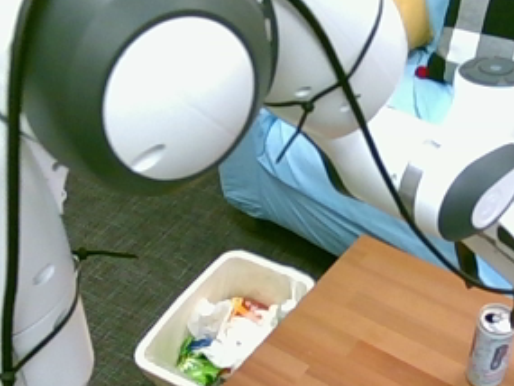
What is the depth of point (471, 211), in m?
0.640
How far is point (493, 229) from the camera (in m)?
0.748
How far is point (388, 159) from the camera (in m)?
0.663
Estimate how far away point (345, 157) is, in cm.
68.2
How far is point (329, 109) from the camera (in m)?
0.454
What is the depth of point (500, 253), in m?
0.799
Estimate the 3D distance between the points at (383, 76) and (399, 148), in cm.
20.5
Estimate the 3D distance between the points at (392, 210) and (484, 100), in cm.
13.1
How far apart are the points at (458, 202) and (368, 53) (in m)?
0.225
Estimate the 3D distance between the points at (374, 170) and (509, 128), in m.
0.129
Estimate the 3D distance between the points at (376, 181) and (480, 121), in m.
0.110
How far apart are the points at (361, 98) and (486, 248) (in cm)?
40.5
